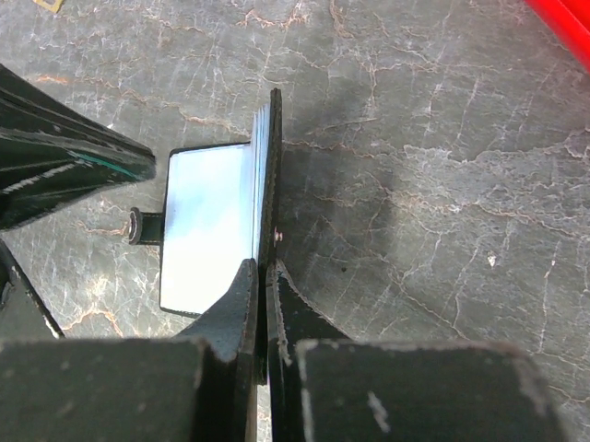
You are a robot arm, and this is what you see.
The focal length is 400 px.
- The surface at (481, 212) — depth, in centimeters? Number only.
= 16.9
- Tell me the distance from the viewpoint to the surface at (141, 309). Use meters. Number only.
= 0.261
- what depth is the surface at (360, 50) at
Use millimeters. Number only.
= 199
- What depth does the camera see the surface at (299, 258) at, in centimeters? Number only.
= 20.8
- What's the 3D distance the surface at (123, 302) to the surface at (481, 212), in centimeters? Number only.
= 22.9
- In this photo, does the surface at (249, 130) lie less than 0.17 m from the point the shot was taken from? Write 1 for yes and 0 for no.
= 0
